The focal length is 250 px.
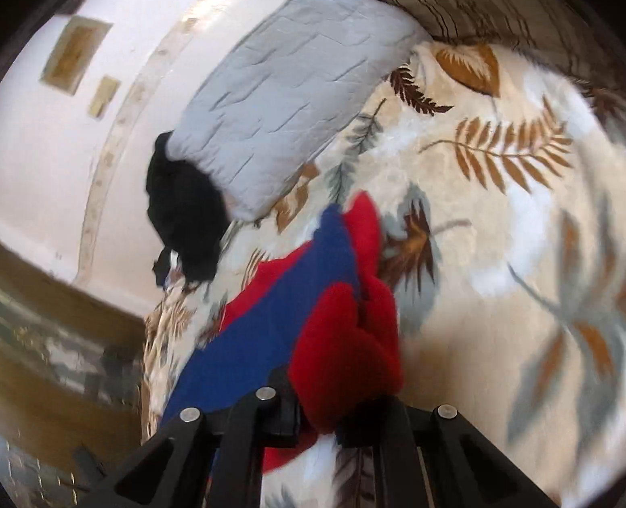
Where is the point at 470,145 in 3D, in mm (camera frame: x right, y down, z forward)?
(165, -121, 206)

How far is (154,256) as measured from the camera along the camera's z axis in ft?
3.447

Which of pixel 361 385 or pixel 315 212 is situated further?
pixel 315 212

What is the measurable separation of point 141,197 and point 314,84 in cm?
86.3

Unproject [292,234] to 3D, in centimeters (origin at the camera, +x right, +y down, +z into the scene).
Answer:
(-3.2, -3.0, 38.8)

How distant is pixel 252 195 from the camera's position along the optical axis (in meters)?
0.447

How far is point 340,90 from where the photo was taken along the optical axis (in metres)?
0.364

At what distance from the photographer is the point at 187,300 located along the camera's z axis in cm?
64.1

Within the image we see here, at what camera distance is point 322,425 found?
0.070 m

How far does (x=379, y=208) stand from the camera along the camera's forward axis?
0.277 metres

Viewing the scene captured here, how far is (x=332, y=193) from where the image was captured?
14.12 inches

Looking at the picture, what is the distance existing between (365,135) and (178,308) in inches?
26.23

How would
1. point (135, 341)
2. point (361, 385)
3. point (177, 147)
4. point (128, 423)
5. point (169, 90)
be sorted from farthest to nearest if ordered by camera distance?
point (135, 341)
point (128, 423)
point (169, 90)
point (177, 147)
point (361, 385)

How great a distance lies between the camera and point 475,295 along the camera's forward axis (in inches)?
6.05

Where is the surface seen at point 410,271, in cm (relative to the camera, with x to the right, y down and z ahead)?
(8.8, 1.4, 21.1)

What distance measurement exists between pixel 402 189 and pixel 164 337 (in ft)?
2.726

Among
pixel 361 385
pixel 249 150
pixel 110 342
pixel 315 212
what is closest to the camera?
pixel 361 385

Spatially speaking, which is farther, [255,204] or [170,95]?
[170,95]

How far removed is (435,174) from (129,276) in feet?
4.761

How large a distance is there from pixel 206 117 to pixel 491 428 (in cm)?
63.9

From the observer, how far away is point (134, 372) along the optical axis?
1001mm

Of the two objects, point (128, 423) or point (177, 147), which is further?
point (128, 423)

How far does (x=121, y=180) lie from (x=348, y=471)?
3.770 ft
